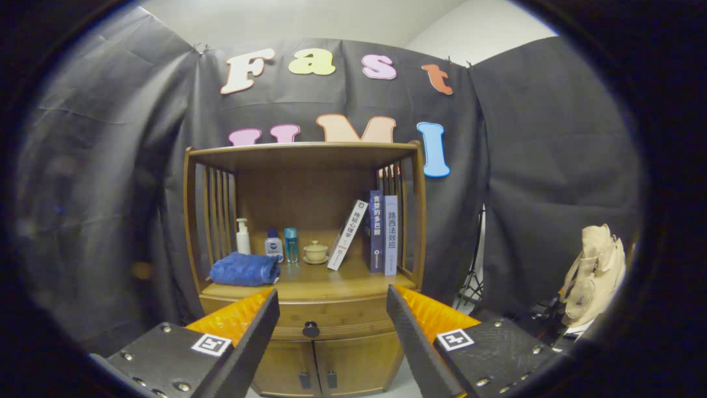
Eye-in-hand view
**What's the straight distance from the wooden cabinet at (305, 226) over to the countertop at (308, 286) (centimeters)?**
about 31.7 cm

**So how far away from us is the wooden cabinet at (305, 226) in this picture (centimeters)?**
about 76.9 cm

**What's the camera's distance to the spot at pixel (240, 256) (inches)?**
about 21.5 in

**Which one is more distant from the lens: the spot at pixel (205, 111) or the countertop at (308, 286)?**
the spot at pixel (205, 111)

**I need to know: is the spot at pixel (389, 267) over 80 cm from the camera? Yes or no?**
no

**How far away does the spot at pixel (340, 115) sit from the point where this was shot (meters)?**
about 0.880 m

